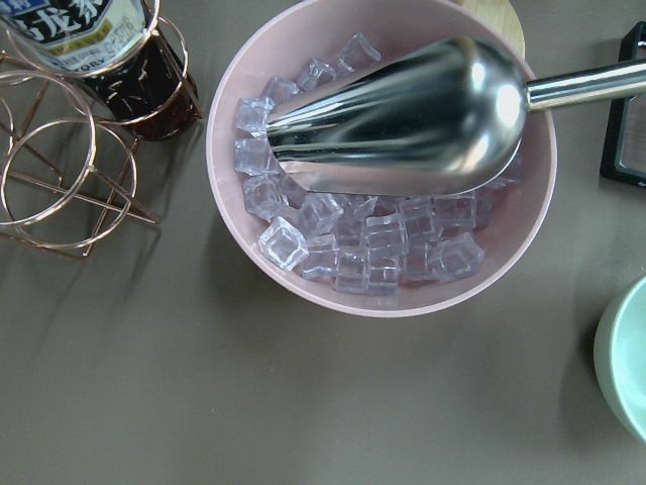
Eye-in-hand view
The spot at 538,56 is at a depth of 38.9cm.
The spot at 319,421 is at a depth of 33.0cm.
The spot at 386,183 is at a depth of 27.4cm.
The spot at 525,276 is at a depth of 35.2cm.
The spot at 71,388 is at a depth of 33.0cm.
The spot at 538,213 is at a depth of 26.1cm.
